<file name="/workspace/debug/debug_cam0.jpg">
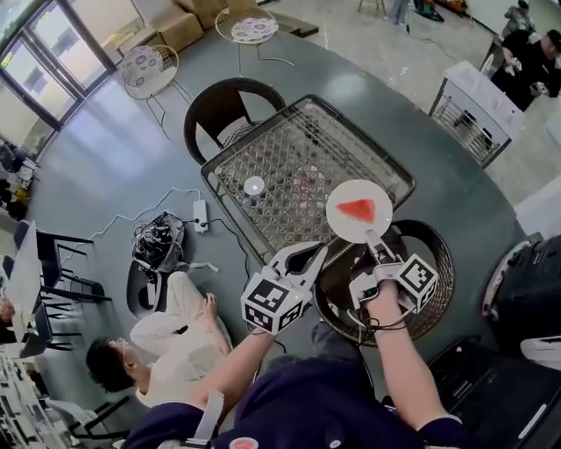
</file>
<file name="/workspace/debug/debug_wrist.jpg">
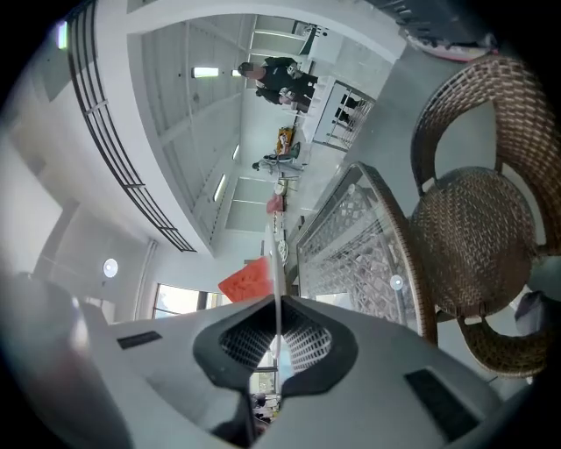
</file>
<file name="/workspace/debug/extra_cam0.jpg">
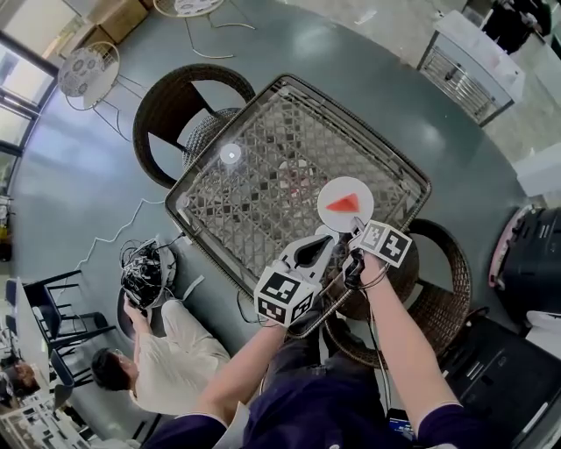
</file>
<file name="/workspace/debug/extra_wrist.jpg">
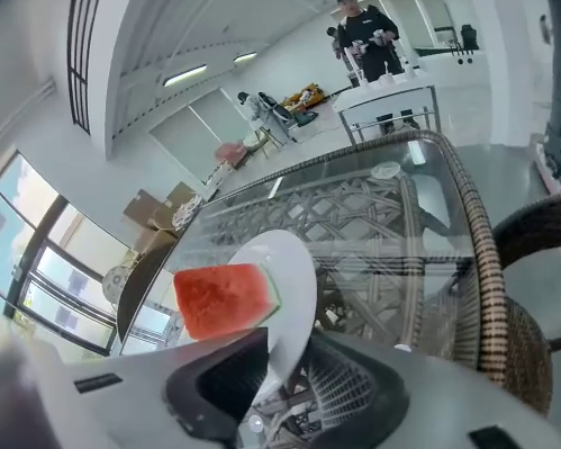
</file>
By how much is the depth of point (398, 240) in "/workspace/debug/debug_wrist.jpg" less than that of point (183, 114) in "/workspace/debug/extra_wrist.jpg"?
3.65 metres

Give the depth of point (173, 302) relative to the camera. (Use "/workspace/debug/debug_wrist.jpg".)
3.10 metres

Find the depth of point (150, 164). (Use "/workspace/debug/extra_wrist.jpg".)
3.20 metres

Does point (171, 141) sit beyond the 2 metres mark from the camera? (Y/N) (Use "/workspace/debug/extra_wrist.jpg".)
Y

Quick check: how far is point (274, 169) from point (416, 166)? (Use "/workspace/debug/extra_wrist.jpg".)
3.08 metres

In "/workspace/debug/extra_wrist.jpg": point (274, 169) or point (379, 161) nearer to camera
Point (379, 161)

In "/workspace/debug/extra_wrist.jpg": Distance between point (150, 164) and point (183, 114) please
1.76 metres

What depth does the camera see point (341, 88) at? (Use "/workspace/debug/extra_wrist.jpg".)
4.46 metres

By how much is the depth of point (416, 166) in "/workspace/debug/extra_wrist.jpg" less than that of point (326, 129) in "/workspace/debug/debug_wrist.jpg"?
0.96 metres

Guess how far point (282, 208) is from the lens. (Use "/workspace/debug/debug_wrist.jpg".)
5.29 metres

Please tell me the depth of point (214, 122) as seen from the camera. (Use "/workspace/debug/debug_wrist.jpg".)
2.92 metres

